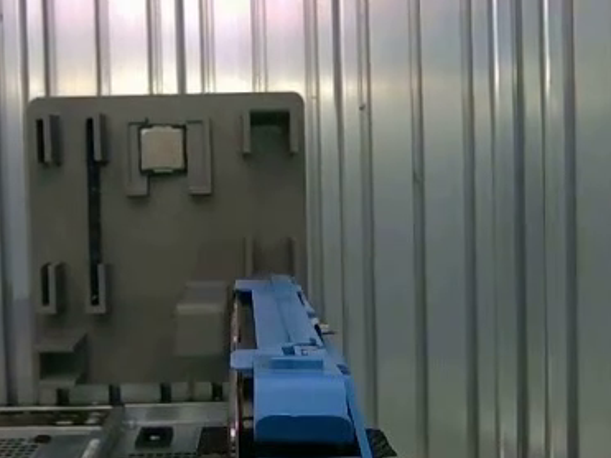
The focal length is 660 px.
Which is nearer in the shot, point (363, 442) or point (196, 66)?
point (363, 442)

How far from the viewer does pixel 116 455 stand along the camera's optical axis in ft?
1.39

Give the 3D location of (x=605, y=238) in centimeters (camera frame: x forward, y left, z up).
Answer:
(52.9, -23.2, -0.7)

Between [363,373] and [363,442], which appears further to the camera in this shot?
[363,373]

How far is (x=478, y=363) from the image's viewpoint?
525mm

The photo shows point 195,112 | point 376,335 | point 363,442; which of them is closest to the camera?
point 363,442

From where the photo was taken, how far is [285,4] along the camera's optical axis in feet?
1.61

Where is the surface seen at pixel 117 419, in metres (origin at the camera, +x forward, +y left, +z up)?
(0.464, 0.136, -0.137)

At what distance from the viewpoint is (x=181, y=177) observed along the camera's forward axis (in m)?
0.48

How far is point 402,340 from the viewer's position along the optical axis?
20.36 inches

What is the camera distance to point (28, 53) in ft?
1.55

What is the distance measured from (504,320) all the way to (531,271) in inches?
1.71

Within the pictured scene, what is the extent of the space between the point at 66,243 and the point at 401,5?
31.1 cm

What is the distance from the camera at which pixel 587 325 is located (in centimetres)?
53.2

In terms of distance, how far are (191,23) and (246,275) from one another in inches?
7.68

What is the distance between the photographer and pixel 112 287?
0.48m

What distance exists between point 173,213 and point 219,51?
5.02 inches

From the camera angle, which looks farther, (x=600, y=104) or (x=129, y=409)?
(x=600, y=104)

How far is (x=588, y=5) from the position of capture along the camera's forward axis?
1.695ft

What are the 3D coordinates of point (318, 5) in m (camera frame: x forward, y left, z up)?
(0.495, -0.010, 0.170)

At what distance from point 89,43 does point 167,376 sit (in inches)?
10.22

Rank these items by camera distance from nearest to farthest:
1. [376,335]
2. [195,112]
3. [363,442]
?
[363,442]
[195,112]
[376,335]

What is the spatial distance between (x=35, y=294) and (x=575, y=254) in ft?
1.35
